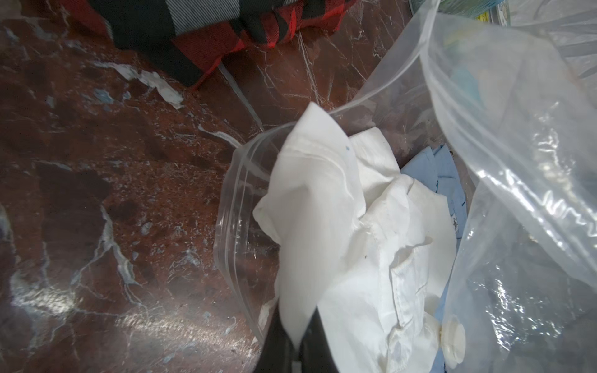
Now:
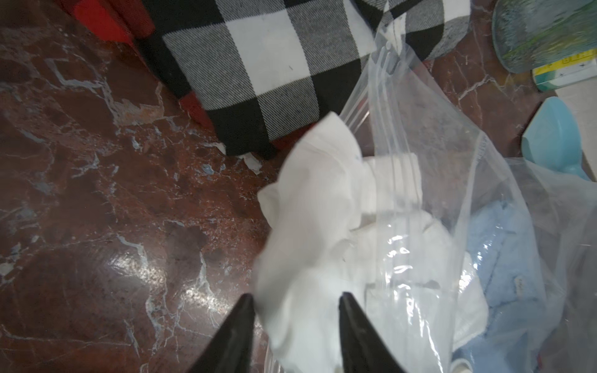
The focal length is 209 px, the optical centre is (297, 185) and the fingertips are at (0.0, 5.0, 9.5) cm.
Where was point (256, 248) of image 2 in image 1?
[185, 200]
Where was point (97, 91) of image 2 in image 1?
out of view
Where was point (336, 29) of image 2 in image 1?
out of view
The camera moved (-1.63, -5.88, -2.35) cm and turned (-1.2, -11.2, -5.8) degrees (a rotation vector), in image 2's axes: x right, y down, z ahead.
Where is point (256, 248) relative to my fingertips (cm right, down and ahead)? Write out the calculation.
In image 1: (185, 200)
Lens distortion: small
With the camera's turn undone = (185, 200) rotated by (1.2, 11.2, 5.8) degrees = (233, 186)
Shift in y = 186 - 248 = -62 px
Pixels from centre = 186 - 185 = 1 px
Depth = (focal length * move down - pixels from centre * move ahead) / shift = (209 * (-5.88) - 1 * (-2.35)) / (-62) = (-1228.92 - (-2.35)) / (-62) = -1226.57 / (-62) = 19.8 cm
Right of the camera ≈ -3.9 cm
Down from the camera ≈ 5.7 cm
From the fingertips = (right, down, depth) - fingertips = (-3.9, 5.7, 19.8) - (0.0, 5.0, 9.5) = (-3.9, 0.7, 10.3) cm
Between the fingers? no
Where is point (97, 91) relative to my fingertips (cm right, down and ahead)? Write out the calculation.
In image 1: out of view, so can't triangulate
Estimated depth ≈ 15.8 cm
Right of the camera ≈ -15.2 cm
Down from the camera ≈ -6.7 cm
From the fingertips = (right, down, depth) - fingertips = (-15.2, -6.7, 15.8) - (0.0, 5.0, 9.5) = (-15.2, -11.7, 6.3) cm
Between the fingers? no
